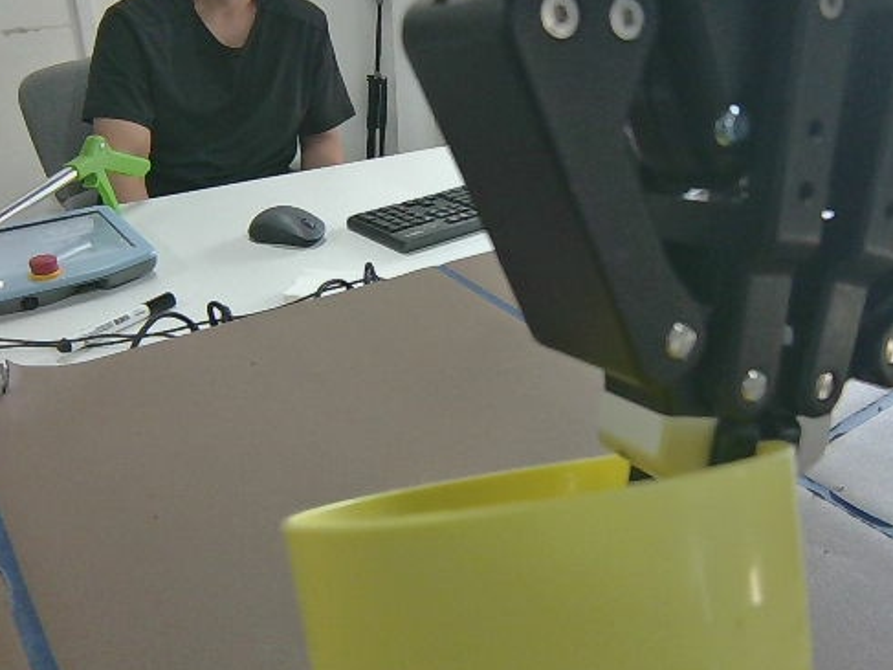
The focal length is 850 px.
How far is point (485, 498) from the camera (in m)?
0.183
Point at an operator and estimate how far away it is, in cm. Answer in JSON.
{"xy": [213, 41], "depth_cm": 160.8}
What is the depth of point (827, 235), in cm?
14.9
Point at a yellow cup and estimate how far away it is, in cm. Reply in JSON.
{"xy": [562, 591], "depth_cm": 11.5}
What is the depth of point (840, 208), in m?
0.148
